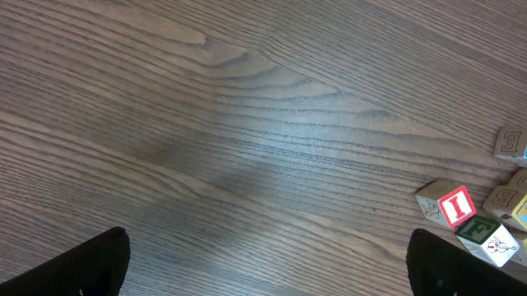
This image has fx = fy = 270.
How far to go forward till I'm level with the pale wooden block at (443, 197)? Give it in inches. A rough figure will do. Answer in JSON.
Answer: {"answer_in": 5}
Which side would I find the pale wooden block at (443, 197) on relative to my fingers, left or right? Answer in JSON.
Answer: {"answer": "right"}
